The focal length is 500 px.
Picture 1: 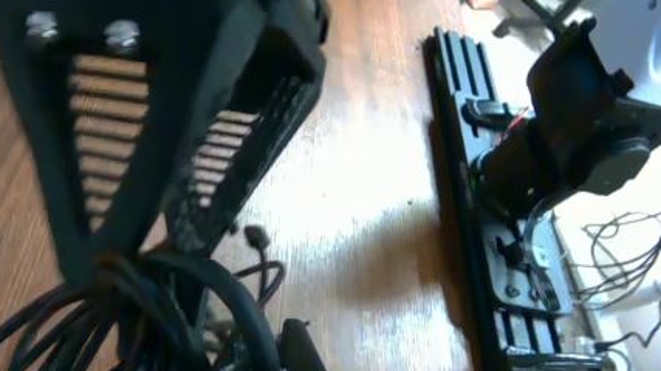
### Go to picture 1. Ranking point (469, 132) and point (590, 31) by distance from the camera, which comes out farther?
Point (469, 132).

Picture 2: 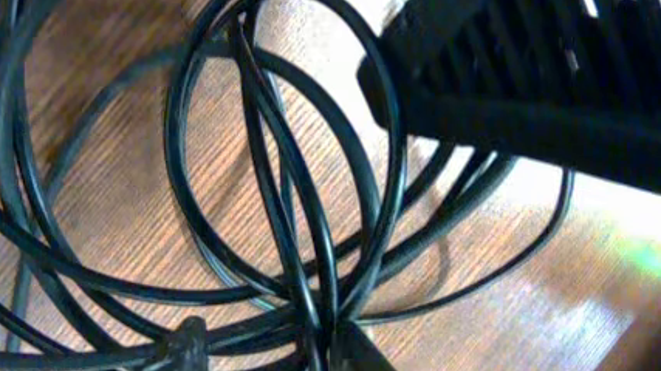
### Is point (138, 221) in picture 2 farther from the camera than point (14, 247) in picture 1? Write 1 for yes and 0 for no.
0

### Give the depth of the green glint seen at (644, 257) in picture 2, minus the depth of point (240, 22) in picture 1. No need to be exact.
144 mm.

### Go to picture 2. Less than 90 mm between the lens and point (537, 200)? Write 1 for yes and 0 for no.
0

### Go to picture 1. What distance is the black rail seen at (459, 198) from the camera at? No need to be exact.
425 mm.

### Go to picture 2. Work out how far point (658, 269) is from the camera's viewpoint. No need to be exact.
256 mm.

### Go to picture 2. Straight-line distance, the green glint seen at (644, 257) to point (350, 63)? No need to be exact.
180 mm.

